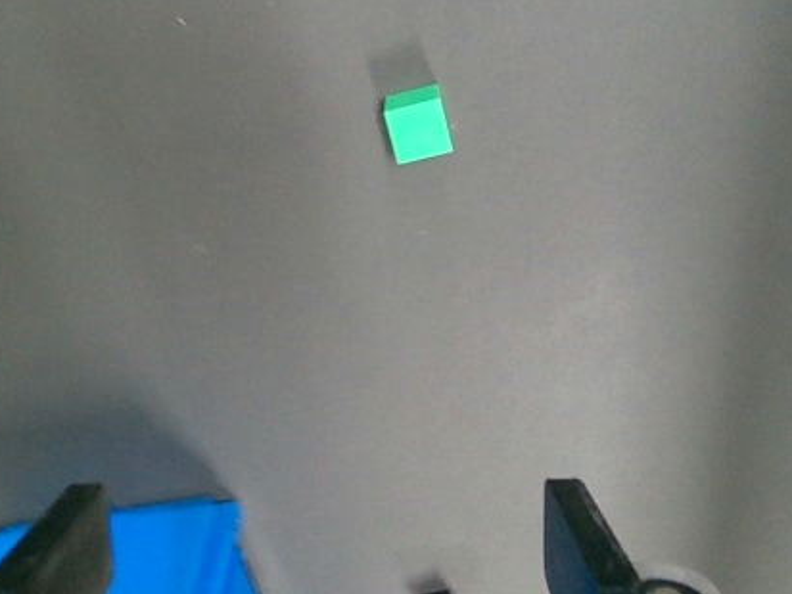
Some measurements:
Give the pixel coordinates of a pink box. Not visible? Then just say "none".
none
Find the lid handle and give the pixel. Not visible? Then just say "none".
none
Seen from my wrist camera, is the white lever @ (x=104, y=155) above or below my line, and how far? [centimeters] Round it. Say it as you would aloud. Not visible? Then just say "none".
none
